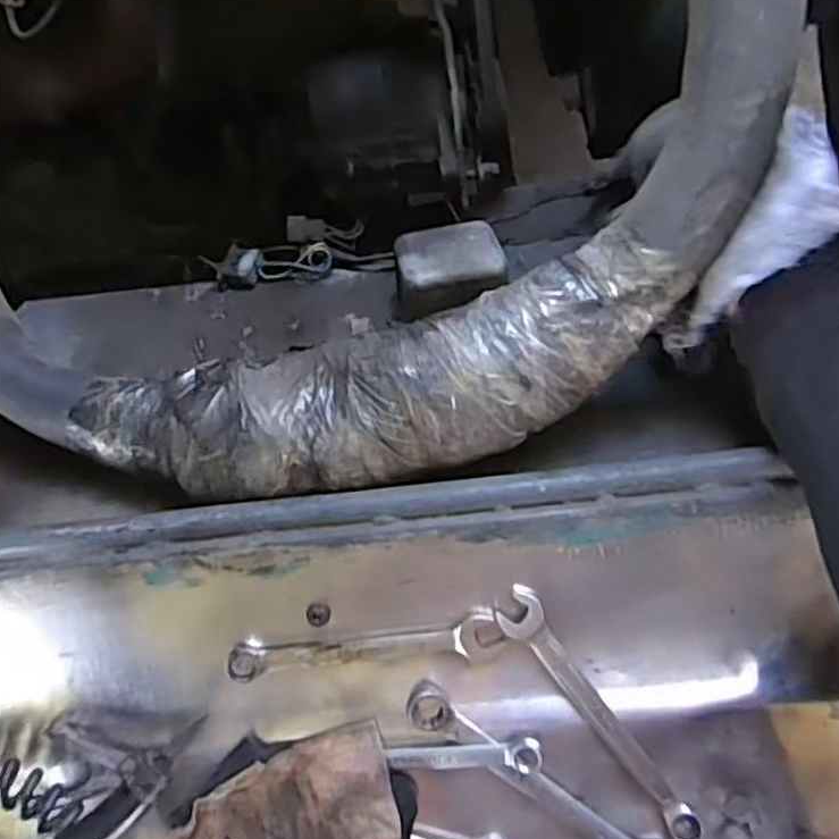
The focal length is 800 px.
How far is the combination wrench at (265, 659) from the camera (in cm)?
42.6
